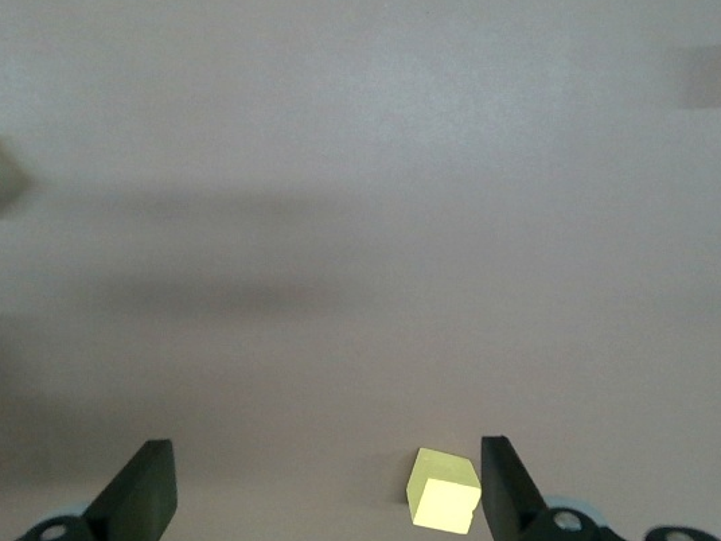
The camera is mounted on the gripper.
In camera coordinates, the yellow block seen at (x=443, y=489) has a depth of 56.0 cm.
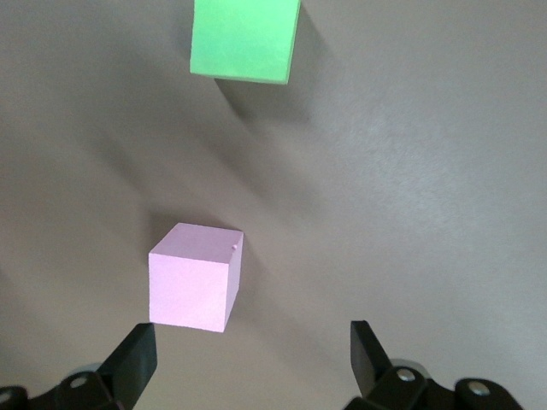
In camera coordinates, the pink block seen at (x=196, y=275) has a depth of 23.8 cm.
